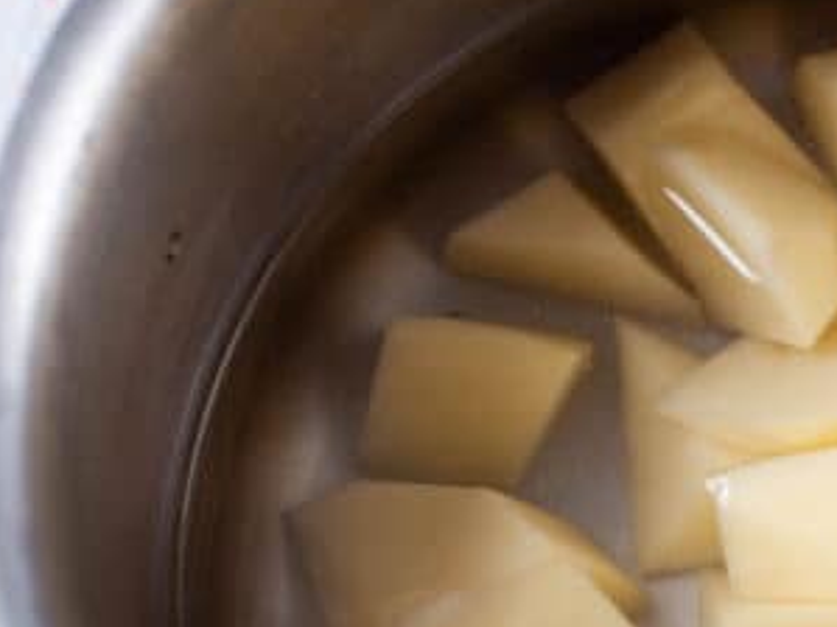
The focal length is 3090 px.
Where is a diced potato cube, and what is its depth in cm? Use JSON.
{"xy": [424, 564], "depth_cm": 37.2}
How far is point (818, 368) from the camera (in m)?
0.379
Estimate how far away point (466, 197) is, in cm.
40.6
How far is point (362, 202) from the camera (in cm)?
39.6
